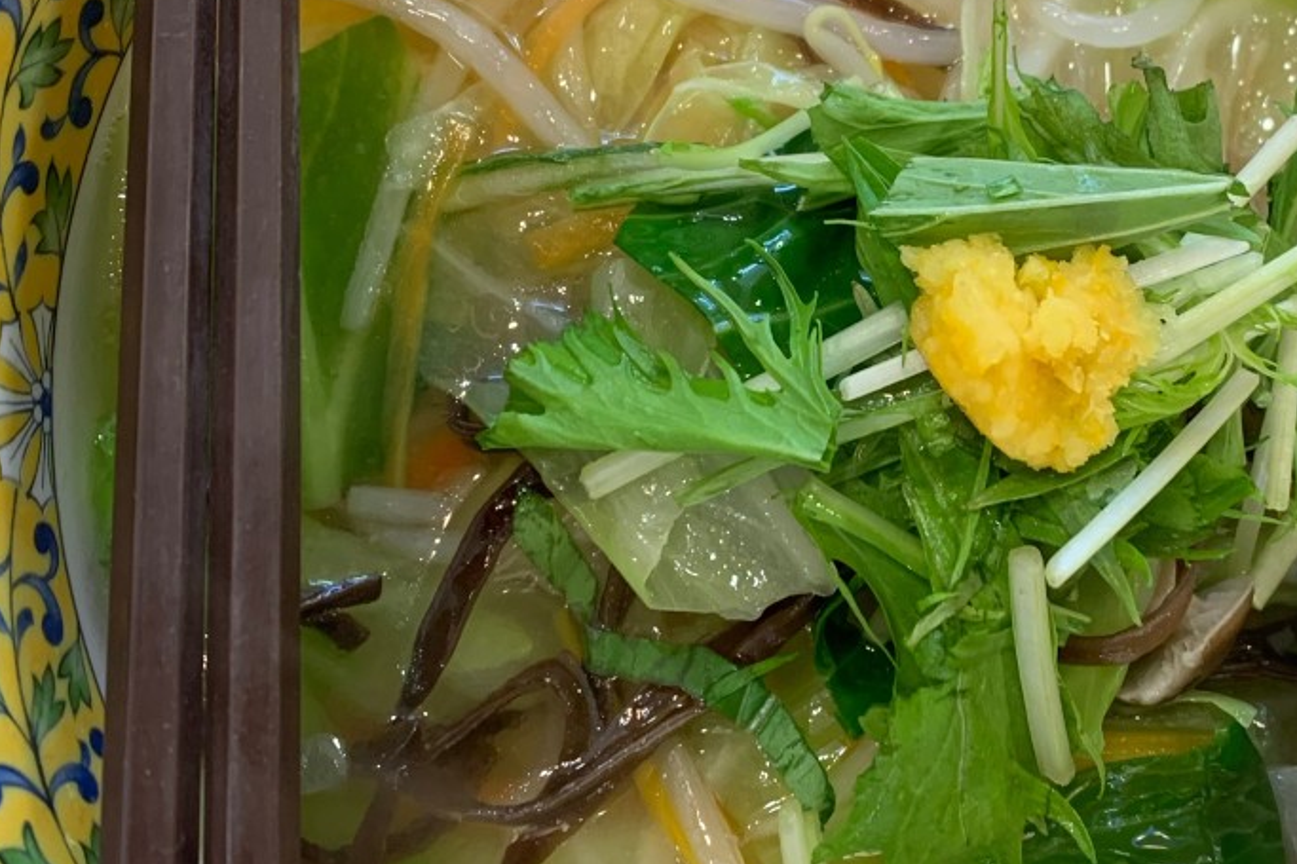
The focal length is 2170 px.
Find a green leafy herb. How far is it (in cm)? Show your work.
Position in the image: (1041, 204)
Edges: (870, 207), (1225, 204)
Apparent size = √((1225 − 870)² + (207 − 204)²) = 355 px
Real size ≈ 3.6 cm
Distance from the camera = focal length × real size / apparent size = 2170 × 3.6 / 355 = 22.0 cm
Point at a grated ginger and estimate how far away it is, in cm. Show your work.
Position in the image: (1030, 344)
Edges: (906, 251), (1117, 424)
Apparent size = √((1117 − 906)² + (424 − 251)²) = 273 px
Real size ≈ 2.7 cm
Distance from the camera = focal length × real size / apparent size = 2170 × 2.7 / 273 = 21.5 cm
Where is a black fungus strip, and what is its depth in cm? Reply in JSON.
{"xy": [428, 676], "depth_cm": 24.1}
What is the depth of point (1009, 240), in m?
0.223
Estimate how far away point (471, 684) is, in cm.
24.2
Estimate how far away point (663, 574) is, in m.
0.232
